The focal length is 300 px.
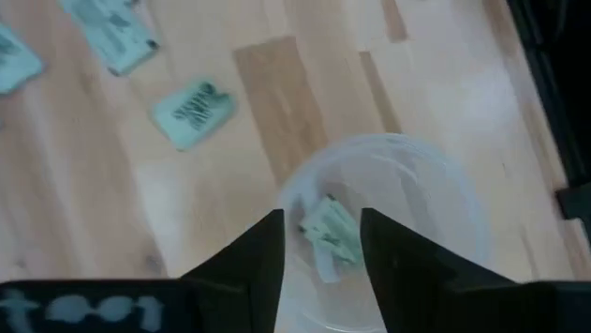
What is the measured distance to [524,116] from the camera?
250 mm

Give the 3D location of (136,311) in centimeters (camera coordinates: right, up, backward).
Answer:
(-1.9, -1.7, -3.6)

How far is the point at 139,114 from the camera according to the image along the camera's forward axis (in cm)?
20.1

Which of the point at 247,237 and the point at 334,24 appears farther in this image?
the point at 334,24

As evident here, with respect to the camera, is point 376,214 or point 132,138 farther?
point 132,138

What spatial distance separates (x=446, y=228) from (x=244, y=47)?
0.202 m

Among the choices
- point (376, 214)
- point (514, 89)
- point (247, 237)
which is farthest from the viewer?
point (514, 89)

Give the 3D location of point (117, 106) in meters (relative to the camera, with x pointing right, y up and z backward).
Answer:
(-0.117, 0.039, -0.199)

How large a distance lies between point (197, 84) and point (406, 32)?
0.165 m

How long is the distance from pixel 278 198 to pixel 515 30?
0.244 m

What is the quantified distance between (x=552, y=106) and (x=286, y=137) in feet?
0.758

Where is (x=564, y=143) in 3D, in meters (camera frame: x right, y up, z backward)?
(0.230, 0.019, -0.255)

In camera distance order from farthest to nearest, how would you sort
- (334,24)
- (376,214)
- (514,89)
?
(514,89) → (334,24) → (376,214)

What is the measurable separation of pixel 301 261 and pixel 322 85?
0.415 feet

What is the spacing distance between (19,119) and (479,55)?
33.4 cm

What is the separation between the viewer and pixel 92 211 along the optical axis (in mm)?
193

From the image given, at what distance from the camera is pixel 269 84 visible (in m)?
0.217

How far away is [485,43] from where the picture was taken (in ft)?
0.814

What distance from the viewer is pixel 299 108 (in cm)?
21.9

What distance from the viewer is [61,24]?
0.646ft

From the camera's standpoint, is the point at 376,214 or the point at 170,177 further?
the point at 170,177

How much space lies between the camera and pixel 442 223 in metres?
0.230

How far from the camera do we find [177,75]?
0.678ft
